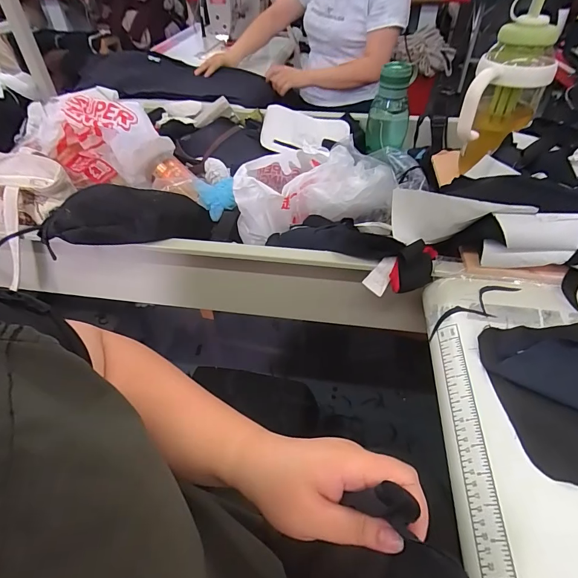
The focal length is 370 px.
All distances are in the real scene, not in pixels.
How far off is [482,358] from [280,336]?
1.04 m

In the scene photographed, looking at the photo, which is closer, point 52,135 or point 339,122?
point 52,135

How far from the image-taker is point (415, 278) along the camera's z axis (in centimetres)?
49.7

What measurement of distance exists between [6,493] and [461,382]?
386mm

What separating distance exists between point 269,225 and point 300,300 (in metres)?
0.14

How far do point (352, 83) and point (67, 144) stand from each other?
33.92 inches

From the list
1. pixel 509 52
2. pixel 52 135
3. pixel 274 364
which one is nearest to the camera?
pixel 509 52

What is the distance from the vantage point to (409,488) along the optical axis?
217mm

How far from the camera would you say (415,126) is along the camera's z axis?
896 millimetres

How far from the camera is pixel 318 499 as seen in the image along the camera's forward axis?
0.759ft

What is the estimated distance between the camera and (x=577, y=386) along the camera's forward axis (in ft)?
1.19

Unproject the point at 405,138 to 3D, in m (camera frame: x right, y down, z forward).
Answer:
(0.284, -0.367, 0.900)

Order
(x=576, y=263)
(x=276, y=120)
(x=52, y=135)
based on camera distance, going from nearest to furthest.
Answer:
(x=576, y=263) < (x=52, y=135) < (x=276, y=120)

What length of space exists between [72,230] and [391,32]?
100.8 cm

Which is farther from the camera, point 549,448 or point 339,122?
point 339,122

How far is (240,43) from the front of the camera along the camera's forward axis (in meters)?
1.21

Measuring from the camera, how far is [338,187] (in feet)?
2.01

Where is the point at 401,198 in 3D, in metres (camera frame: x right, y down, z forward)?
(0.153, -0.124, 0.502)

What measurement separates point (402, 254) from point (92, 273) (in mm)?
496

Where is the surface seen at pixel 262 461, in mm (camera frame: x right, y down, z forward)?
(-18, 118, 253)

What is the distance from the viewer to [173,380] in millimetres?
329

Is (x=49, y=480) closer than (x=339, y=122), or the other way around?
(x=49, y=480)

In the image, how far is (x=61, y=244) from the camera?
21.79 inches
